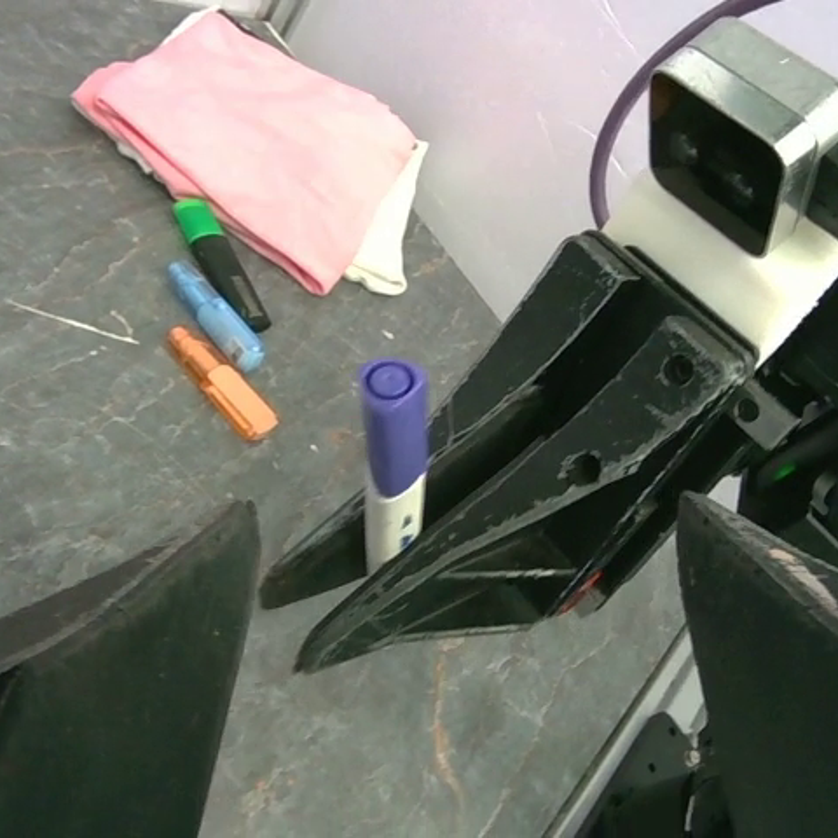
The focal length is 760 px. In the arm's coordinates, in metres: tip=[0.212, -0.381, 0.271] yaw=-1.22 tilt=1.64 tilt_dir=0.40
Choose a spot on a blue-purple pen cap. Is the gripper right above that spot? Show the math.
Blue-purple pen cap: pixel (395, 379)
Spot straight below the gripper: (354, 611)
Gap right in the image ≈ -0.026 m (measured in the arm's xy plane; from this camera angle, the point appears right of the landing spot)
Gap up in the image ≈ 0.010 m
Image right, in the arm's axes = (cos(yaw), sin(yaw)) = (cos(-1.22), sin(-1.22)) = (0.344, -0.939)
Image up, in the arm's axes = (-sin(yaw), cos(yaw)) = (0.939, 0.344)
Move = gap right × image right + gap up × image up = -0.026 × (0.344, -0.939) + 0.010 × (0.939, 0.344) = (0.000, 0.028) m
New position = tip + move = (0.212, -0.381) + (0.000, 0.028) = (0.212, -0.353) m
Length of the move = √(0.000² + 0.028²) = 0.028 m
Lined up (within 0.02 m)? 0.028 ≥ 0.02, so no
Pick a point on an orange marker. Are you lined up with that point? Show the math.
Orange marker: pixel (215, 376)
Spot straight below the gripper: (354, 611)
Gap right in the image ≈ -0.015 m
Gap up in the image ≈ 0.245 m
Image right, in the arm's axes = (cos(yaw), sin(yaw)) = (cos(-1.22), sin(-1.22)) = (0.344, -0.939)
Image up, in the arm's axes = (-sin(yaw), cos(yaw)) = (0.939, 0.344)
Move = gap right × image right + gap up × image up = -0.015 × (0.344, -0.939) + 0.245 × (0.939, 0.344) = (0.225, 0.098) m
New position = tip + move = (0.212, -0.381) + (0.225, 0.098) = (0.437, -0.283) m
Length of the move = √(0.225² + 0.098²) = 0.245 m
Lined up (within 0.02 m)? 0.245 ≥ 0.02, so no
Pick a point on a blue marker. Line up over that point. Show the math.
Blue marker: pixel (220, 322)
Spot straight below the gripper: (354, 611)
Gap right in the image ≈ -0.023 m
Gap up in the image ≈ 0.282 m
Image right, in the arm's axes = (cos(yaw), sin(yaw)) = (cos(-1.22), sin(-1.22)) = (0.344, -0.939)
Image up, in the arm's axes = (-sin(yaw), cos(yaw)) = (0.939, 0.344)
Move = gap right × image right + gap up × image up = -0.023 × (0.344, -0.939) + 0.282 × (0.939, 0.344) = (0.257, 0.119) m
New position = tip + move = (0.212, -0.381) + (0.257, 0.119) = (0.469, -0.262) m
Length of the move = √(0.257² + 0.119²) = 0.283 m
Lined up before moving (within 0.02 m)? 0.283 ≥ 0.02, so no
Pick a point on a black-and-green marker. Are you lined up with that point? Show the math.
Black-and-green marker: pixel (210, 245)
Spot straight below the gripper: (354, 611)
Gap right in the image ≈ -0.047 m
Gap up in the image ≈ 0.349 m
Image right, in the arm's axes = (cos(yaw), sin(yaw)) = (cos(-1.22), sin(-1.22)) = (0.344, -0.939)
Image up, in the arm's axes = (-sin(yaw), cos(yaw)) = (0.939, 0.344)
Move = gap right × image right + gap up × image up = -0.047 × (0.344, -0.939) + 0.349 × (0.939, 0.344) = (0.312, 0.164) m
New position = tip + move = (0.212, -0.381) + (0.312, 0.164) = (0.524, -0.217) m
Length of the move = √(0.312² + 0.164²) = 0.352 m
Lined up (within 0.02 m)? 0.352 ≥ 0.02, so no
